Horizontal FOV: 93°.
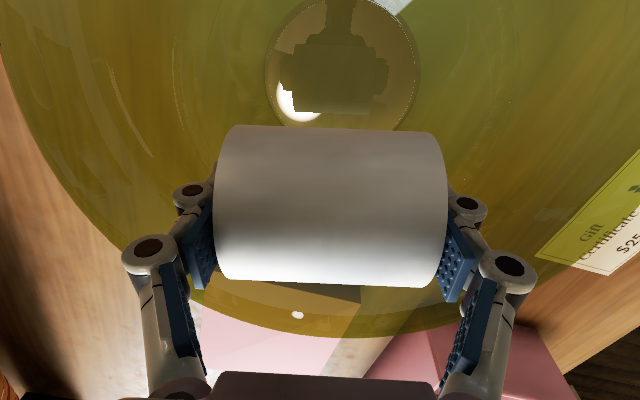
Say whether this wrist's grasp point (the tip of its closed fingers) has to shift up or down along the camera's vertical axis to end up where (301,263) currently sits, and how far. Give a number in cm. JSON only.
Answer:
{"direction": "down", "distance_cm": 2.6}

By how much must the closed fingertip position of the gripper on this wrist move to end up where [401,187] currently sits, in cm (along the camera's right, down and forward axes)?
(2.4, -0.2, -3.6)

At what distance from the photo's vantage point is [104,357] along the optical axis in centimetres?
47.3

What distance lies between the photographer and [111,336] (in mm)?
437

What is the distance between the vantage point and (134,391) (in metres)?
0.537

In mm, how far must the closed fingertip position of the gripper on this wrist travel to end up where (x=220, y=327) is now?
303

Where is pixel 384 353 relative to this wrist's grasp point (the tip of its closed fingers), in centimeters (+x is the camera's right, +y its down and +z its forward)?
(8.4, 21.3, 27.6)

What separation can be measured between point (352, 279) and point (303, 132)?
60mm

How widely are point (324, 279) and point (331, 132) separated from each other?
2.28 inches

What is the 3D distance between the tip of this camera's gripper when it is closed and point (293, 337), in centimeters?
29.1

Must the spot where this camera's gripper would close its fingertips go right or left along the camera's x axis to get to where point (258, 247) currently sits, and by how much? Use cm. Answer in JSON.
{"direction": "left", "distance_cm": 2.6}

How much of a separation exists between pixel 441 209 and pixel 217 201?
0.250 ft

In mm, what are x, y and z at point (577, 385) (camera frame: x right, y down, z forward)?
(1835, 1322, 2165)

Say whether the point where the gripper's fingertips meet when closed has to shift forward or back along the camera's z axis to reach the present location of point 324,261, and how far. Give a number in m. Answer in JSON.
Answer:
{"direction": "back", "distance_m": 0.030}

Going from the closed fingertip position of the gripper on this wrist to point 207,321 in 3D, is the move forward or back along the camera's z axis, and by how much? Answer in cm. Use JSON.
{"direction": "forward", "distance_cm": 22.2}

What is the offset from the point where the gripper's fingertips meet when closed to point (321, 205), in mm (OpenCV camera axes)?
(-3, 5, -37)

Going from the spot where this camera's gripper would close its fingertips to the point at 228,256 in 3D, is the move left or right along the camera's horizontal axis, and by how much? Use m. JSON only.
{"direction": "left", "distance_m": 0.037}

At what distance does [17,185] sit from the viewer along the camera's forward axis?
0.956 feet

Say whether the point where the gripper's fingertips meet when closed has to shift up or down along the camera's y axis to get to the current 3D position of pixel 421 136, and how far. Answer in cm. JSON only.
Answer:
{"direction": "up", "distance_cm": 2.2}

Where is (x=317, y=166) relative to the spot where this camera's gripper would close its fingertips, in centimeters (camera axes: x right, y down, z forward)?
(-0.5, -0.9, -3.4)
